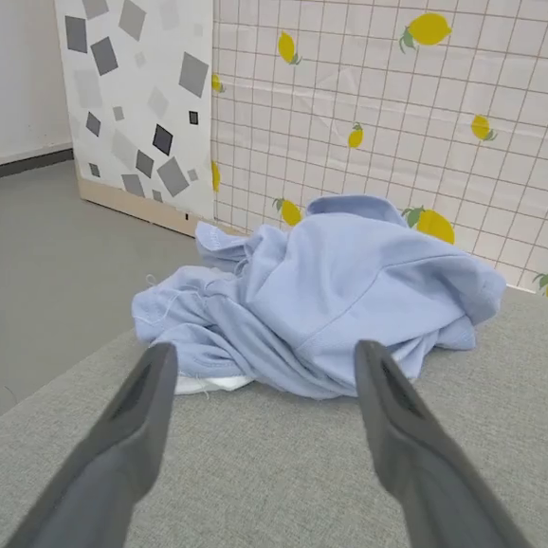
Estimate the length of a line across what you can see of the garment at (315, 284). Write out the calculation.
True size ≈ 12.5 cm
Edges: (302, 221), (338, 394)
Size in pixels = √((338 - 302)² + (394 - 221)²) = 177 px
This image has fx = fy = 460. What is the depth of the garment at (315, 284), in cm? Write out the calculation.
Distance from the camera = focal length × true size / size in pixels = 460 × 12.5 / 177 = 32.5 cm
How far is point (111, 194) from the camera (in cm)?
147.5
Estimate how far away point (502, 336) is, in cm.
37.3
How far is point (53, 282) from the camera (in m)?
1.185
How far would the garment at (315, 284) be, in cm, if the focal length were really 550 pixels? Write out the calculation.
Distance from the camera = focal length × true size / size in pixels = 550 × 12.5 / 177 = 38.8 cm
